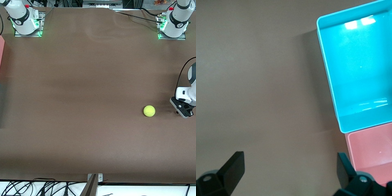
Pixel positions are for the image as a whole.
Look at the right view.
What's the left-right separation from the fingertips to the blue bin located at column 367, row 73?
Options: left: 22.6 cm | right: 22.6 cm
right: 22.6 cm

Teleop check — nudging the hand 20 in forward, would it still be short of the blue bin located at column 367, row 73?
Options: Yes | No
No

